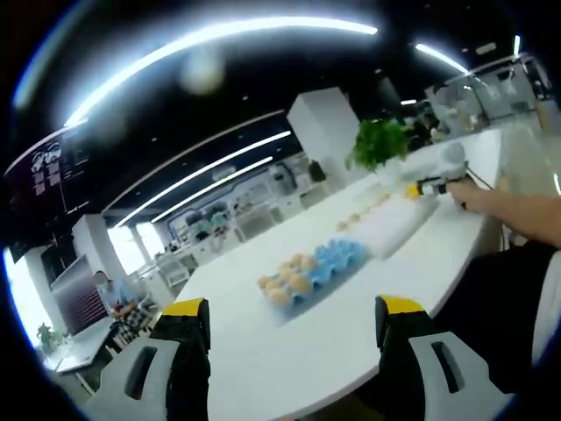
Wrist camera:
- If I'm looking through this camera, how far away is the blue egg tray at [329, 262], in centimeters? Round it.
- 39cm
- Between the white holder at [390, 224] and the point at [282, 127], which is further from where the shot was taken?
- the point at [282, 127]
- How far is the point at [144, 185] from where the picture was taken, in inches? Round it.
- 139in
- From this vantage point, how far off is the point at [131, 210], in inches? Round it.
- 159in
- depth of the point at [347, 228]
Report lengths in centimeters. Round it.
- 53cm
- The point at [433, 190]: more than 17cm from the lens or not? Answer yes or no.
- yes
